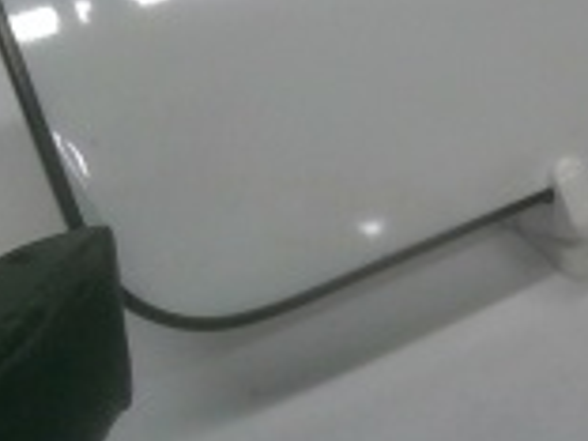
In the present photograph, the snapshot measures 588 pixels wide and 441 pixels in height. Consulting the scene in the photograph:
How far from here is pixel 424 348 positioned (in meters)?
0.22

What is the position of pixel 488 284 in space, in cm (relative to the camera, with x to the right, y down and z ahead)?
(5.7, 1.9, 23.3)

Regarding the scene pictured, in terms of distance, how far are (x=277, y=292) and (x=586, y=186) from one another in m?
0.09

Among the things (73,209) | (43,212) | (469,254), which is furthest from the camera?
(43,212)

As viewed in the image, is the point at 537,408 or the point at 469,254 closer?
the point at 537,408

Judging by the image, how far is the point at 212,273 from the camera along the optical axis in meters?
0.20

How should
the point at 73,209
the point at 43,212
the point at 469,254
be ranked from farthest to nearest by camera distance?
the point at 43,212 → the point at 469,254 → the point at 73,209

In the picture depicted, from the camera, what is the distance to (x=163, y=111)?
19.4 centimetres

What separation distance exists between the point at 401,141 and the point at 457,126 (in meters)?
0.02

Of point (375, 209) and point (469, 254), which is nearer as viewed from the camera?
point (375, 209)

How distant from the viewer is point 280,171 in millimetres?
201

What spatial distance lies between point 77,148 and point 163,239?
2.7 cm

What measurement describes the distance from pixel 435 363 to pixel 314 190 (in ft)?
0.18

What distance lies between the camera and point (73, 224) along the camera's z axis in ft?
0.61

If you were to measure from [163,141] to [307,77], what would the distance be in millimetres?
38

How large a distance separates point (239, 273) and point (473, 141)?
7.1 centimetres

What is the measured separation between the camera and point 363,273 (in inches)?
8.08

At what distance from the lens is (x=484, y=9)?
0.718ft

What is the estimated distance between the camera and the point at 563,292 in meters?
0.23

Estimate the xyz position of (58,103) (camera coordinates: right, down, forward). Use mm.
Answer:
(-51, -26, 188)

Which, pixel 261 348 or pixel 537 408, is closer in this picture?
pixel 537 408

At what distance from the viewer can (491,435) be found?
195 mm

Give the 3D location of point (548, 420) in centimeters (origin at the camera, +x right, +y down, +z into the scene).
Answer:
(6.3, 4.9, 19.6)
